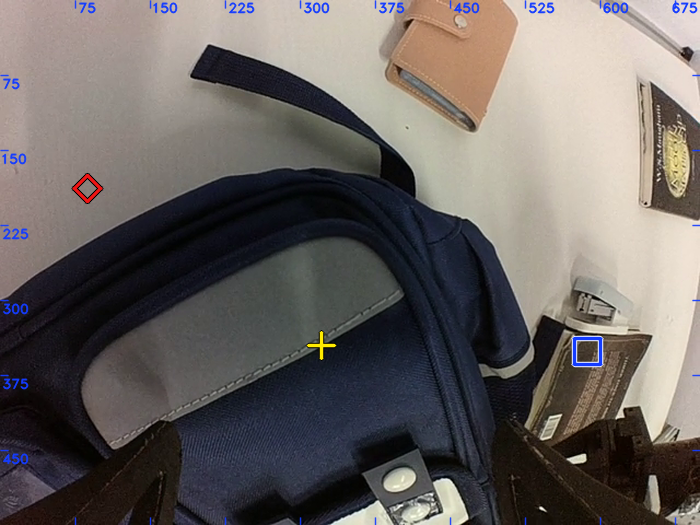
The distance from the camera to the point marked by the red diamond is 17.2 cm.
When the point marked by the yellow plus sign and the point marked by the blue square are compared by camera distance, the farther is the point marked by the blue square.
